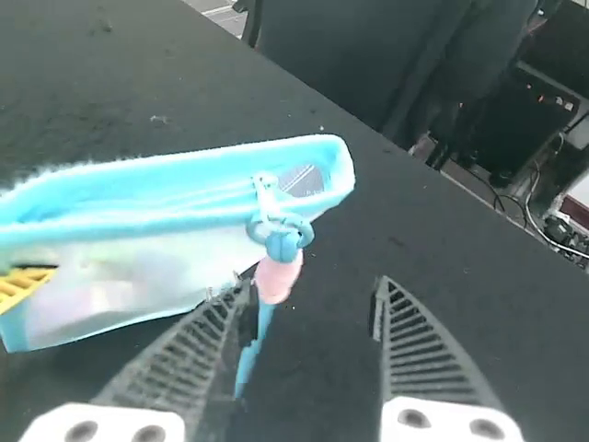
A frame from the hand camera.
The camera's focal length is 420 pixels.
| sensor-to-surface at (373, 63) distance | 716mm. |
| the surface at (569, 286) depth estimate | 417mm. |
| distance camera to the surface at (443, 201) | 452mm. |
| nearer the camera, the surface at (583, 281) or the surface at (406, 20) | The surface at (583, 281). |
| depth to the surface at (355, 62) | 727mm. |
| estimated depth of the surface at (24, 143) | 383mm. |
